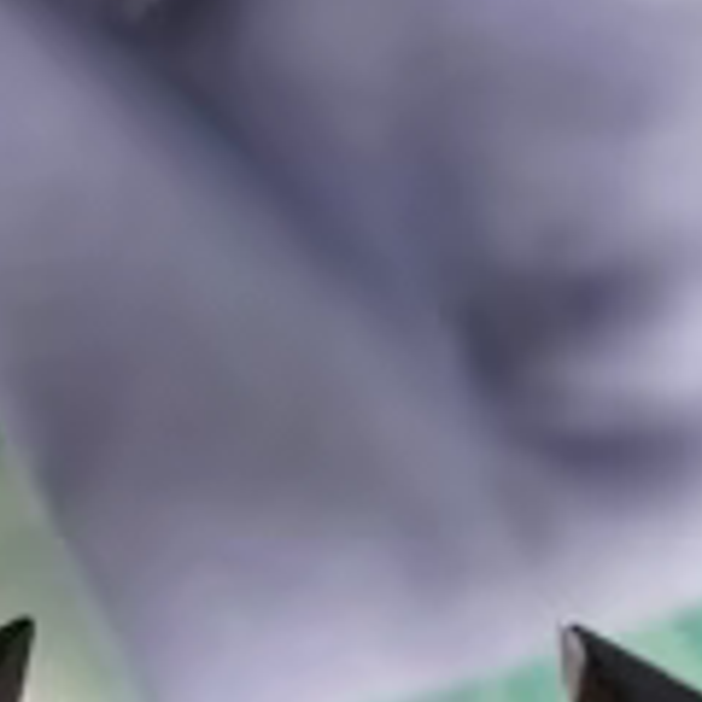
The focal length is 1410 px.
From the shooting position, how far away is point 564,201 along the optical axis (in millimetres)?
231

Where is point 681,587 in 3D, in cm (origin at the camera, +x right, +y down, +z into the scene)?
(6.5, 4.7, 27.6)

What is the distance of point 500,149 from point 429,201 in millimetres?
14

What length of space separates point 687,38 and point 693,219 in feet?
0.101

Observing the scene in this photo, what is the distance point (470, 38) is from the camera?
0.214 m

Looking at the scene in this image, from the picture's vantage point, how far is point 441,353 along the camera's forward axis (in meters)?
0.230

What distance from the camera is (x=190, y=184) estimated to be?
0.200 meters

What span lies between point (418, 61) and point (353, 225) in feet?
0.085

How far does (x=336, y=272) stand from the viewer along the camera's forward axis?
216 millimetres

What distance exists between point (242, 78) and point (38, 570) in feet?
0.272

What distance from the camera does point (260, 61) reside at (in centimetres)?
20.3

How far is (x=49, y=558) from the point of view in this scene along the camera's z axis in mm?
221

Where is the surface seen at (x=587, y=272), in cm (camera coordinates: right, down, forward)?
(3.9, -1.3, 23.8)

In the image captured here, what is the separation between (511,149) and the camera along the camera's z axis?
0.224 metres

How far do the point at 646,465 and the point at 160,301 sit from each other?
0.103 meters

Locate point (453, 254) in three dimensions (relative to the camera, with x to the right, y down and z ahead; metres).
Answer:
(0.016, -0.015, 0.227)

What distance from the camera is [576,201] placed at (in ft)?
0.761

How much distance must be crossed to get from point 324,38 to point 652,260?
0.072 meters
